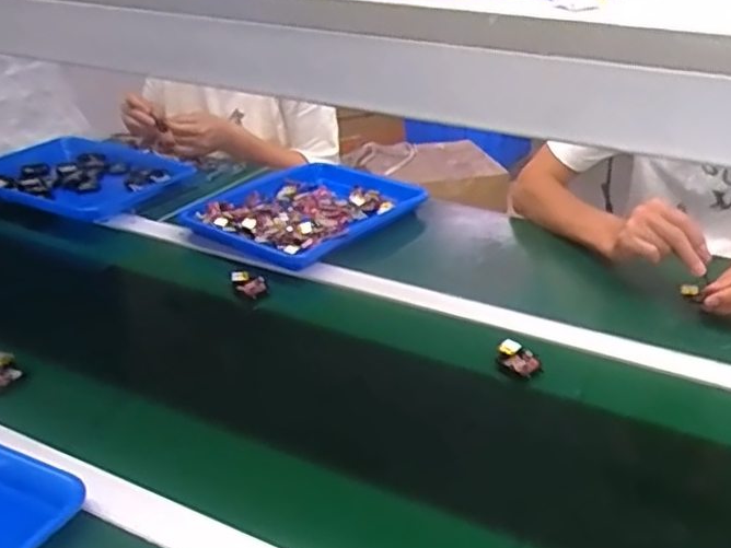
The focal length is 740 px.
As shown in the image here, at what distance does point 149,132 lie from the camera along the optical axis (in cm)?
133.5

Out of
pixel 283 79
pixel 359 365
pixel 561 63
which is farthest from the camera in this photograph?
pixel 359 365

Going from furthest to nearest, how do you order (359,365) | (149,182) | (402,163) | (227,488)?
(402,163) > (149,182) > (359,365) > (227,488)

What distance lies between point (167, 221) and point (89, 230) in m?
0.115

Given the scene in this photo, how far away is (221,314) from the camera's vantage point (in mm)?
988

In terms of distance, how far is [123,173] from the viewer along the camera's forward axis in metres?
1.232

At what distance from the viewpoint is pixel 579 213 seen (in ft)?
3.410

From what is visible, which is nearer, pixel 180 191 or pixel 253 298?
pixel 253 298

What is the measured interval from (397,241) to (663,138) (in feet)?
2.527

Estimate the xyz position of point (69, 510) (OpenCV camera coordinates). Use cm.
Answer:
(-23.4, 18.7, 58.8)

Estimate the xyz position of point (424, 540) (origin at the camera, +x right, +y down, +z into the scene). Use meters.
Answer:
(0.045, 0.205, 0.568)

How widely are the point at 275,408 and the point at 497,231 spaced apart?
0.423m

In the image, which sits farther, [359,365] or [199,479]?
[359,365]

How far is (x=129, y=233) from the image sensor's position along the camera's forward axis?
108.8 centimetres

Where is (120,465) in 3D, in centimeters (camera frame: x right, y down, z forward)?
(-21.5, 16.8, 65.3)

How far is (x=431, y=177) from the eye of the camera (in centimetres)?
268.7

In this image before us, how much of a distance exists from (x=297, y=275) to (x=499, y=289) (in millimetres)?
288

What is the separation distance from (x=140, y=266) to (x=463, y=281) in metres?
0.452

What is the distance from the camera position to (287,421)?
41.24 inches

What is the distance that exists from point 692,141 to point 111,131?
1334mm

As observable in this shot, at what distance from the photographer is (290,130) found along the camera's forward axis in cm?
134.0

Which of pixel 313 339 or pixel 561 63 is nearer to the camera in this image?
pixel 561 63

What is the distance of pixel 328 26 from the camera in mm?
375
